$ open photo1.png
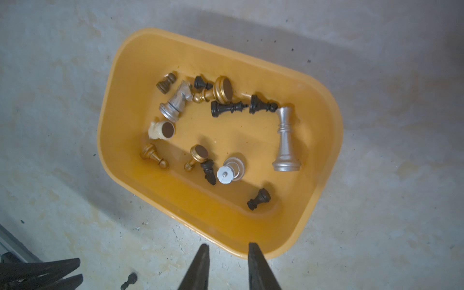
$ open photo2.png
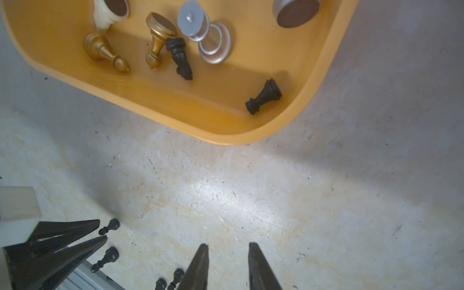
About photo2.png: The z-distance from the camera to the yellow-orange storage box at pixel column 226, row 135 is 0.092 m.
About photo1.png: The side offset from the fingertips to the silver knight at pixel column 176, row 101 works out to 0.071 m left.
